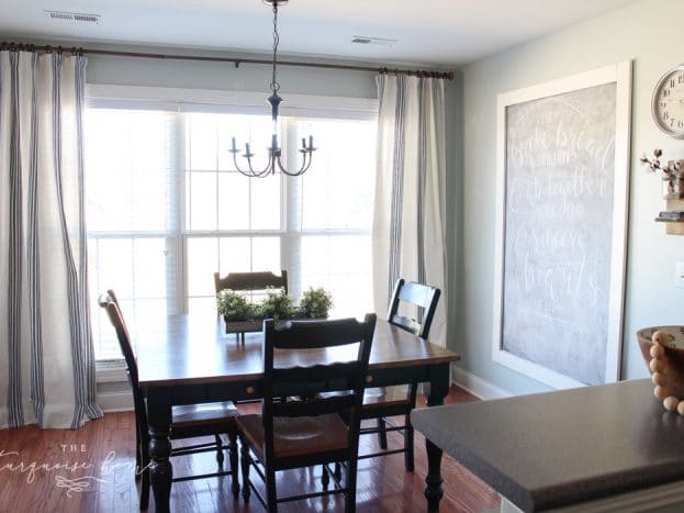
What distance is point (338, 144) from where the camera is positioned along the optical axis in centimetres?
470

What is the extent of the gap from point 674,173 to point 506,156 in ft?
4.80

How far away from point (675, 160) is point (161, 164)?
10.1 feet

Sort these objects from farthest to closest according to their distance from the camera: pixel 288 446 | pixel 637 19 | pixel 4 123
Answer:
pixel 4 123 > pixel 637 19 > pixel 288 446

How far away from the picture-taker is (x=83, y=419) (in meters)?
4.17

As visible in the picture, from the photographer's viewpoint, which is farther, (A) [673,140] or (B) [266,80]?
(B) [266,80]

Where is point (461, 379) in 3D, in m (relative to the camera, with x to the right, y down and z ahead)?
(0.91, 0.94, 4.94)

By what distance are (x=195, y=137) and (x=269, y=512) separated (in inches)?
107

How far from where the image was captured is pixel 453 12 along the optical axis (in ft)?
11.4

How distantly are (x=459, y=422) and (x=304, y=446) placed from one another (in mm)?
1339

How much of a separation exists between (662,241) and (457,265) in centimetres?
202

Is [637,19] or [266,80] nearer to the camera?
[637,19]

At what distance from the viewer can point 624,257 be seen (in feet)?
10.8

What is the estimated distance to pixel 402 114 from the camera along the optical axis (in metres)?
4.67

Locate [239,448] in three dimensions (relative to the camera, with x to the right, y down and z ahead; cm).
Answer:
(-53, 100, 339)

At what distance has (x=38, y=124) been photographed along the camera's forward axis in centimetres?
402

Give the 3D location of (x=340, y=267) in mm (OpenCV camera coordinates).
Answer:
(-8, 81, 4810)

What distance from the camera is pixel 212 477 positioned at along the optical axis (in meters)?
3.17

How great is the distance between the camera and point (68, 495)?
3.14 m

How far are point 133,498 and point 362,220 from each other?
2.50 meters

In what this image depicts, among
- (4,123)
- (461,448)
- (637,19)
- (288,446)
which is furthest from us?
(4,123)

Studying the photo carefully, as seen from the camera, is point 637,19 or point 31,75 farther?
point 31,75

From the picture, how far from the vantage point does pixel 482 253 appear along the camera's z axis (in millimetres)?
4672
